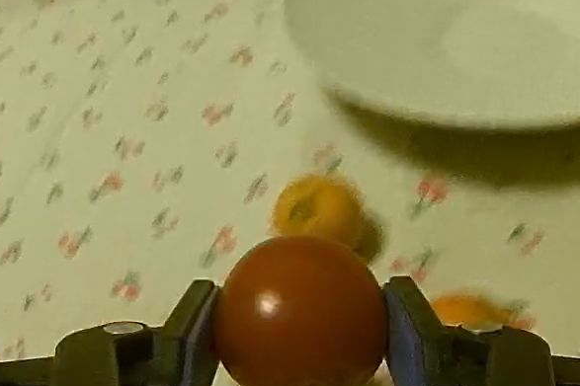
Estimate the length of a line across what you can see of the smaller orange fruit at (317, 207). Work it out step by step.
Actual size ≈ 3.2 cm
Opposite edges: (278, 200), (363, 215)
Size in the image = √((363 − 278)² + (215 − 200)²) = 86 px
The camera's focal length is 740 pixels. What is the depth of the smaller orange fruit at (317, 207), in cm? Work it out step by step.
Distance = focal length × actual size ÷ size in the image = 740 × 3.2 ÷ 86 = 27.5 cm
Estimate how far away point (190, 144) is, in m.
0.354
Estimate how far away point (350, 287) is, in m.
0.124
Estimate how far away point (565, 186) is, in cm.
27.5
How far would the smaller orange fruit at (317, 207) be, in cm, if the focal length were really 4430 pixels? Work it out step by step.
Distance = focal length × actual size ÷ size in the image = 4430 × 3.2 ÷ 86 = 164.8 cm
